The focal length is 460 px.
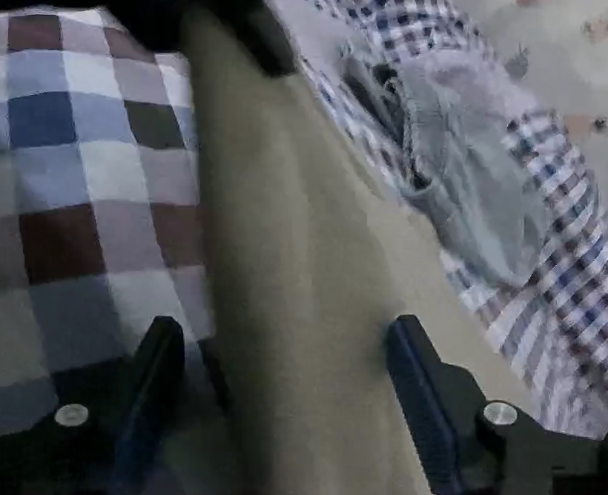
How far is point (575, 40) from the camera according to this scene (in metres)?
1.145

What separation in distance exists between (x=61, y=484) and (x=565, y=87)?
59.35 inches

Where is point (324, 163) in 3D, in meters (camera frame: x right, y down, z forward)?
(0.006, -0.022, 0.122)

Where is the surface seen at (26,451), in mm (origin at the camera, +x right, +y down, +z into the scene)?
(-48, 37, 64)

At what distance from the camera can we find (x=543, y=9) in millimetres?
1173

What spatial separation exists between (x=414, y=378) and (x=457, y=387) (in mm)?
11

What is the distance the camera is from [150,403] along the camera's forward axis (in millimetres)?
88

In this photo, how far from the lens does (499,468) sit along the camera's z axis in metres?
0.068

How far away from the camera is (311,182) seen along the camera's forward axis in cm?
11.9

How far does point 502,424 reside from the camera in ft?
0.253

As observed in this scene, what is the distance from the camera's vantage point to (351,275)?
12.2cm

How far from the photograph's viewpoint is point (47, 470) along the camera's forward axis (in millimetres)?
61

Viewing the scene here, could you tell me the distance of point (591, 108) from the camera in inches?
45.65

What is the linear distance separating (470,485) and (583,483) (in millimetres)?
24

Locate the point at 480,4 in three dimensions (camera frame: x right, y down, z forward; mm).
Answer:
(586, -772, 1256)
